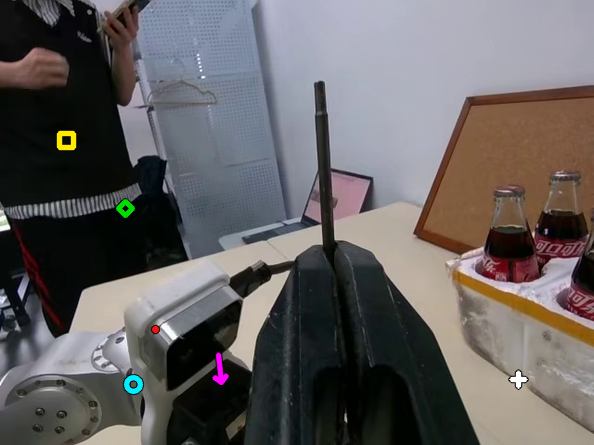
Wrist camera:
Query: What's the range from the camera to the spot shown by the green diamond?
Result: 100.0 cm
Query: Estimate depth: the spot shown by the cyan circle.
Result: 20.0 cm
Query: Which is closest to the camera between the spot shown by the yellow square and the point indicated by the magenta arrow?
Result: The point indicated by the magenta arrow
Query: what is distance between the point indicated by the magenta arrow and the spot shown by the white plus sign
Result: 32.8 cm
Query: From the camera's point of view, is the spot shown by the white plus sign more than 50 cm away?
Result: Nope
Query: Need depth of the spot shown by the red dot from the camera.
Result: 14.3 cm
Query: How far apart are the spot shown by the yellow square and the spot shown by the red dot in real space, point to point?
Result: 92.1 cm
